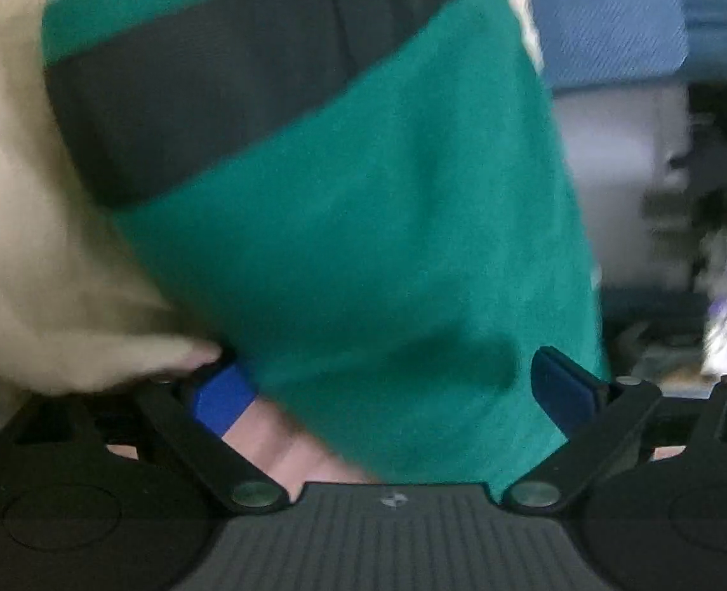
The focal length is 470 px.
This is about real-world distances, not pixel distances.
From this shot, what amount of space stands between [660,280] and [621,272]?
0.256 meters

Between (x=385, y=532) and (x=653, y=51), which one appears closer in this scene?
(x=385, y=532)

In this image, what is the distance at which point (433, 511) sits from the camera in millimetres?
64

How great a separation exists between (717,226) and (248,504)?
1.809 metres

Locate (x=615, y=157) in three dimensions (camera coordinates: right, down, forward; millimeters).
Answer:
(1362, -727, 2246)

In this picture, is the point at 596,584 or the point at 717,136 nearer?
the point at 596,584

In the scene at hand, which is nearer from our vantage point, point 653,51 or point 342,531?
point 342,531

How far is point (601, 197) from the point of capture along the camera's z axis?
2400mm

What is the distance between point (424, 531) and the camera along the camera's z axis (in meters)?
0.060

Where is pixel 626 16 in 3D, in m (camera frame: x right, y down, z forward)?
(0.746, -0.783, 1.032)

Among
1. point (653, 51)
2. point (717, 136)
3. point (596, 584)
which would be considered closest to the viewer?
point (596, 584)

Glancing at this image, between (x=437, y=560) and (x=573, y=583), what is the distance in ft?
0.059

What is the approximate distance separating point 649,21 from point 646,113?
1211 mm

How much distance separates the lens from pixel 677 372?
5.752 feet

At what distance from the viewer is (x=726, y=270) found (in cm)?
152.5

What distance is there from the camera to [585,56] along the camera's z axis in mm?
1147

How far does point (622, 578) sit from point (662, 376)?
220.3cm

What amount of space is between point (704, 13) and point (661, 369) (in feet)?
5.598

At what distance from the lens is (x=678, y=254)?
1.925 metres

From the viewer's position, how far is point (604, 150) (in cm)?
225.5

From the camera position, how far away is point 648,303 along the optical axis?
244.3 centimetres

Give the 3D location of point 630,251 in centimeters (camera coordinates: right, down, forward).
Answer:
(155.1, -23.0, 246.6)

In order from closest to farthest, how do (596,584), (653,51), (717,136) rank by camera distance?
(596,584) < (653,51) < (717,136)
